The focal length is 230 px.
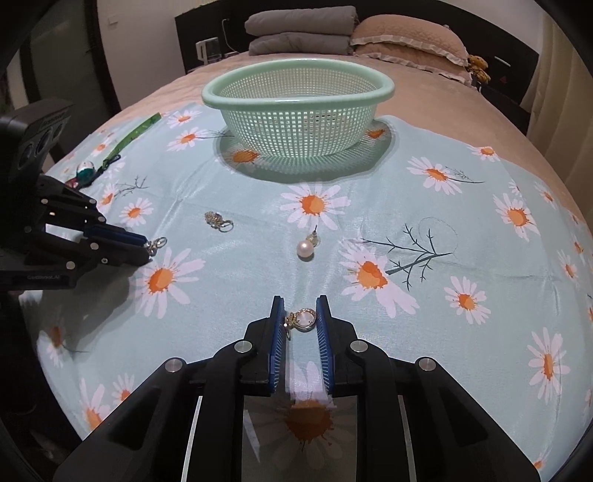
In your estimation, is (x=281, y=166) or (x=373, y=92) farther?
(x=281, y=166)

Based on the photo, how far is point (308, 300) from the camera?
0.133m

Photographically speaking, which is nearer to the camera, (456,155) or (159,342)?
(159,342)

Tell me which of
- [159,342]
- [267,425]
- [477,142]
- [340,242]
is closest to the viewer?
[267,425]

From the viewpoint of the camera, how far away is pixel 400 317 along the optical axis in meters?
0.122

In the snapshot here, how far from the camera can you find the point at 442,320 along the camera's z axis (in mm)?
117

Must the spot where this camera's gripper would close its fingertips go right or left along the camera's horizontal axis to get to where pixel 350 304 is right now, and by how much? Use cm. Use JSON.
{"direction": "right", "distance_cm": 3.1}

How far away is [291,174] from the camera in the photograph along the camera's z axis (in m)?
0.203

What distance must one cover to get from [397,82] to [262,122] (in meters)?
0.555

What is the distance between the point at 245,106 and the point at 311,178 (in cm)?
8.6

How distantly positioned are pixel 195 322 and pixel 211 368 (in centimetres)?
6.6

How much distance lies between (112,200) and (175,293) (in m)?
0.178

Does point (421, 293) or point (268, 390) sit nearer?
point (268, 390)

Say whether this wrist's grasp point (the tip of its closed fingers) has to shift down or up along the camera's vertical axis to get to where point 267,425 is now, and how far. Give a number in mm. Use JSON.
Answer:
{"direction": "down", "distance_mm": 52}

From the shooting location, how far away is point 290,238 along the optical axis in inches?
6.46

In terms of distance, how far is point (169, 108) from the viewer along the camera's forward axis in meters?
0.389

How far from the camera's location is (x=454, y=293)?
12.7 cm

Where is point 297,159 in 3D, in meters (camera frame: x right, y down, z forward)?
(0.002, -0.087, 0.216)

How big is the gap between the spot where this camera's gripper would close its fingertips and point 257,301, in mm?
25

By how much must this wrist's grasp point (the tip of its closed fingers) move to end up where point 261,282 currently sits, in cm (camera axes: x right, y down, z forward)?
(-2.3, -1.4, 1.3)

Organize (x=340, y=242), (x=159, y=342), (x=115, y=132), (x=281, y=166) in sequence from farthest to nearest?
(x=115, y=132)
(x=281, y=166)
(x=340, y=242)
(x=159, y=342)

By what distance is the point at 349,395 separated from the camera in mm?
65

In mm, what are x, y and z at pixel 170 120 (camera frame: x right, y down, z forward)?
(-213, -213, 300)

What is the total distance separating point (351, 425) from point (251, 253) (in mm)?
125

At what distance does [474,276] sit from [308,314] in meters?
0.128

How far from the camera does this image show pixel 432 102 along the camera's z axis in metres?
0.364

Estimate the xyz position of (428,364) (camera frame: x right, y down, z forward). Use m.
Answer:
(0.048, 0.042, 0.064)
